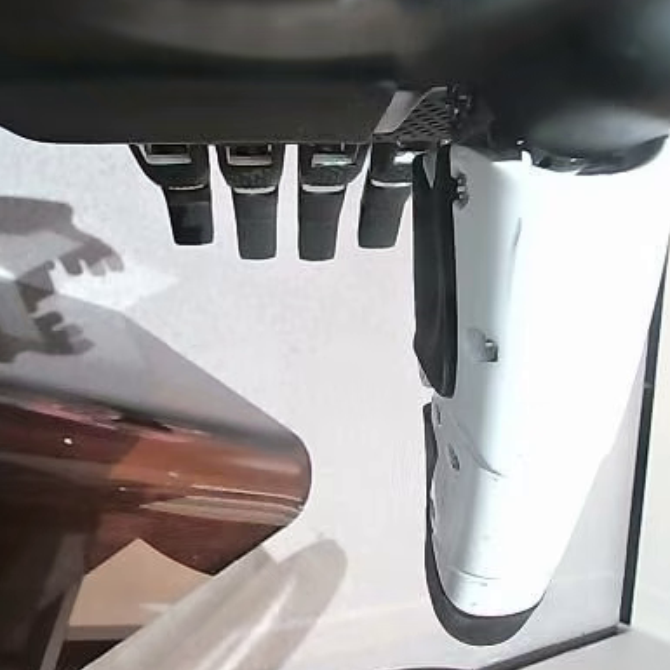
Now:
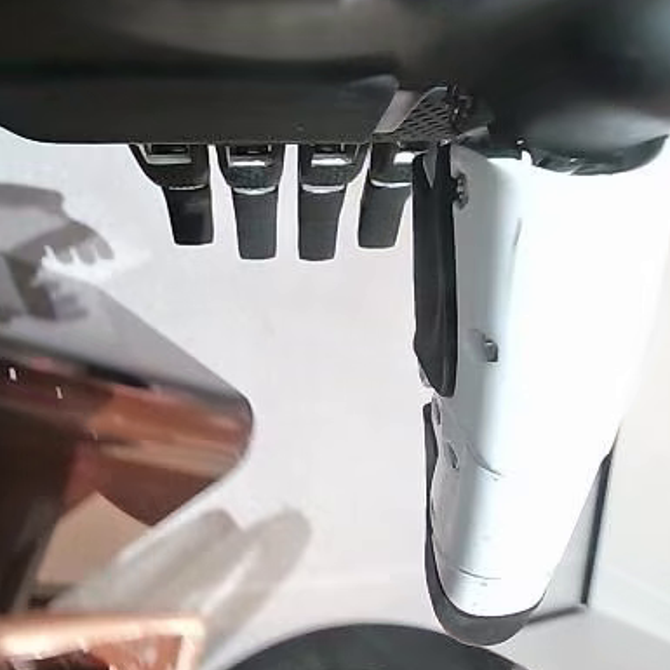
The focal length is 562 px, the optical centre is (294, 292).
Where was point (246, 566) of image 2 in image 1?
[282, 601]
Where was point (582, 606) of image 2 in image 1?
[623, 626]
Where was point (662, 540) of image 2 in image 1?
out of view
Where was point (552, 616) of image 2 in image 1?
[592, 639]
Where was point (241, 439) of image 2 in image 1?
[302, 484]
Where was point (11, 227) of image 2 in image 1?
[24, 248]
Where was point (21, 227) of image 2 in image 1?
[35, 248]
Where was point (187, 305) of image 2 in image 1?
[213, 325]
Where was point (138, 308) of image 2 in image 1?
[163, 331]
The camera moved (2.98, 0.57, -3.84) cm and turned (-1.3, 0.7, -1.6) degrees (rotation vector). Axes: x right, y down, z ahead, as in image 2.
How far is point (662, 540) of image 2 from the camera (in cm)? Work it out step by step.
In image 1: out of view, so can't triangulate
Depth ~ 132.3 cm
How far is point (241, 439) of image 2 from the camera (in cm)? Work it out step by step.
In image 1: (302, 484)
Lens distortion: small
Without the rotation = (302, 484) rotated by (1.3, -0.7, 1.6) degrees = (290, 470)
Disparity in x = 290 - 241 = 49 px
Pixels from centre = 290 - 294 = -4 px
Depth = (focal length * move right - pixels from centre * move ahead) / disparity = (562 * 2.98 - (-4) * (-3.84)) / 49 = (1674.76 - 15.36) / 49 = 1659.4 / 49 = 33.9 cm
